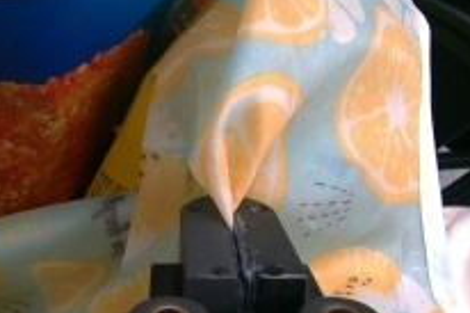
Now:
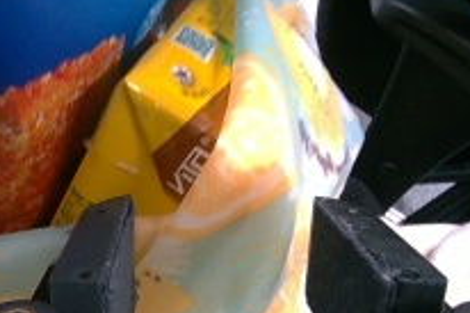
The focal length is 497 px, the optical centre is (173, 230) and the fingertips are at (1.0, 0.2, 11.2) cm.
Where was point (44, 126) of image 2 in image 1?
[78, 113]
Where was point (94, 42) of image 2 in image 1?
[124, 35]
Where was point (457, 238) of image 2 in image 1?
[465, 221]
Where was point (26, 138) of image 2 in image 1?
[62, 124]
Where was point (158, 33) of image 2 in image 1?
[181, 26]
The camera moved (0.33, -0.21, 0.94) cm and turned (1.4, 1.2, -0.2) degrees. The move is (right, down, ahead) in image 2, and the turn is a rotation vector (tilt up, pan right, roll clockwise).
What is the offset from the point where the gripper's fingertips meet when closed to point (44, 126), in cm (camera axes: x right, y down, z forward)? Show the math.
Same point in image 1: (78, 113)
Lens distortion: small
With the camera's turn undone = (78, 113) rotated by (-1.4, -1.2, 0.2) degrees = (68, 125)
Parallax in x = 68 - 44 = 24 px
Pixels from centre = 68 - 173 = -105 px
Depth = (focal length * move right - pixels from centre * move ahead) / parallax = (497 * 0.33 - (-105) * 0.94) / 24 = (164.01 - (-98.7)) / 24 = 262.71 / 24 = 10.9 cm
Right of the camera = (x - centre x) * depth / focal length = (44 - 173) * 10.9 / 497 = -2.8 cm
Down from the camera = (y - centre y) * depth / focal length = (126 - 230) * 10.9 / 497 = -2.3 cm
Offset = (right, down, depth) - fingertips = (-2.8, -2.3, 10.9) - (1.0, 0.2, 11.2) = (-3.8, -2.5, -0.3) cm
Would the fingertips close on that exact spot? no
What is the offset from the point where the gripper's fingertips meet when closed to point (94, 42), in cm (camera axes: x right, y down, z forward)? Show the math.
Same point in image 1: (124, 35)
Lens distortion: small
With the camera's turn undone = (124, 35) rotated by (-1.4, -1.2, 0.2) degrees = (115, 48)
Parallax in x = 115 - 94 = 21 px
Pixels from centre = 115 - 173 = -58 px
Depth = (focal length * move right - pixels from centre * move ahead) / parallax = (497 * 0.33 - (-58) * 0.94) / 21 = (164.01 - (-54.52)) / 21 = 218.53 / 21 = 10.4 cm
Right of the camera = (x - centre x) * depth / focal length = (94 - 173) * 10.4 / 497 = -1.7 cm
Down from the camera = (y - centre y) * depth / focal length = (42 - 230) * 10.4 / 497 = -3.9 cm
Offset = (right, down, depth) - fingertips = (-1.7, -3.9, 10.4) - (1.0, 0.2, 11.2) = (-2.7, -4.1, -0.8) cm
Would the fingertips close on that exact spot? no
